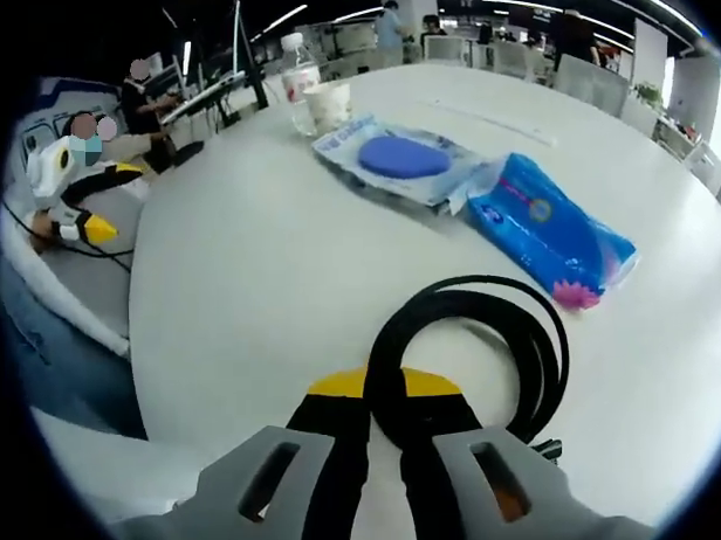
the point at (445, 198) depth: 172mm
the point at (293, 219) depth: 226mm
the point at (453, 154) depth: 231mm
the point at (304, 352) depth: 146mm
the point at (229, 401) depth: 131mm
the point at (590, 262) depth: 121mm
